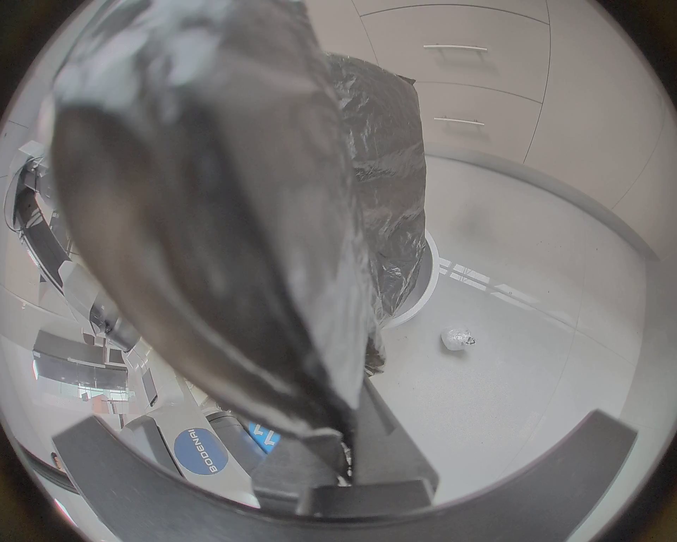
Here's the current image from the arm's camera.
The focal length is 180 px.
Q: Which sits in front relative to the camera, point (459, 351) or point (452, 159)?
A: point (459, 351)
Q: I want to know how far point (487, 187) is from point (489, 204). Measure in inches. Roughly is fine.
A: 3
Q: Please determine whether point (433, 404) is closer to the camera than point (487, 187).
A: yes
Q: Checking: how far is point (433, 404) from point (459, 351)? Measure in inches. Roughly is fine.
A: 6
